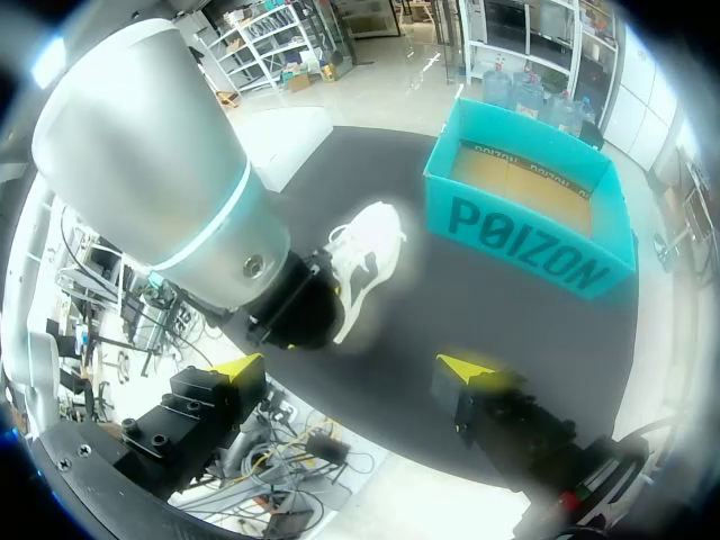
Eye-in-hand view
Query: Estimate the camera's range to the point at x=176, y=342. Tell me briefly.
Result: From the viewpoint of this photo, the point at x=176, y=342 is 151.7 cm away.
Query: Estimate the camera's range to the point at x=347, y=185. Tell me briefly.
Result: From the viewpoint of this photo, the point at x=347, y=185 is 55.8 cm away.
Query: Estimate the camera's range to the point at x=170, y=150. Tell me briefly.
Result: From the viewpoint of this photo, the point at x=170, y=150 is 6.6 cm away.
Query: Estimate the camera's range to the point at x=200, y=231. Tell me briefly.
Result: From the viewpoint of this photo, the point at x=200, y=231 is 9.9 cm away.
Query: Estimate the camera's range to the point at x=350, y=311. Tell me briefly.
Result: From the viewpoint of this photo, the point at x=350, y=311 is 39.8 cm away.
Query: Estimate the camera's range to the point at x=503, y=270. Tell me briefly.
Result: From the viewpoint of this photo, the point at x=503, y=270 is 38.3 cm away.
